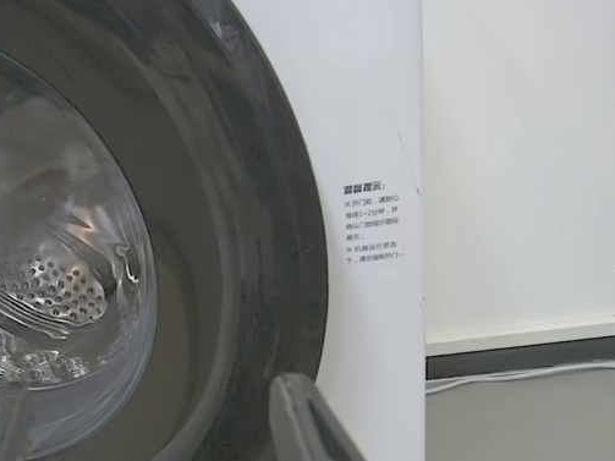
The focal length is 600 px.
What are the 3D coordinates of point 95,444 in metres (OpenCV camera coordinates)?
(-0.125, 0.131, 0.339)

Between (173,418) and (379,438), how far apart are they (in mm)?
129

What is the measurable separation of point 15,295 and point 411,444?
0.874ft

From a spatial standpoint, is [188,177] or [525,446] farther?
[525,446]

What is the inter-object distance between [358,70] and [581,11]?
25.44 inches

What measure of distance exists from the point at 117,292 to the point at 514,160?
0.680m

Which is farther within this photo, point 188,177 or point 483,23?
point 483,23

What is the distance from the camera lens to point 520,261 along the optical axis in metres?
0.961

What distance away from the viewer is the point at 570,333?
1019 mm

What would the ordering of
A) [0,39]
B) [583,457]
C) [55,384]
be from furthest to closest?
[583,457], [55,384], [0,39]

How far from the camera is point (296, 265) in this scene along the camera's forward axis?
28.2cm

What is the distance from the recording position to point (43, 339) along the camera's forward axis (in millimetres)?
370

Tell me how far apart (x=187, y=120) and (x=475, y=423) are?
2.409 ft

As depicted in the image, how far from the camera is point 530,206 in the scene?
36.48 inches

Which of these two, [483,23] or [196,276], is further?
[483,23]

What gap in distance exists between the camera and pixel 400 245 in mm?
330

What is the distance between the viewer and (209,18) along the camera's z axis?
24.3 cm

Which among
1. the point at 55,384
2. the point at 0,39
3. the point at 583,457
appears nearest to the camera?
the point at 0,39

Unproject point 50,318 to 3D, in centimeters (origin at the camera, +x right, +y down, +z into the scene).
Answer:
(-16.6, 5.7, 36.7)

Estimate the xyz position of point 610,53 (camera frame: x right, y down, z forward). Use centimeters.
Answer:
(35.7, -21.1, 86.4)

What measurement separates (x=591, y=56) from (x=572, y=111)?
0.067 m

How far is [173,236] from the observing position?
0.294 m

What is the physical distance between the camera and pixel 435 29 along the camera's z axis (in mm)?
831
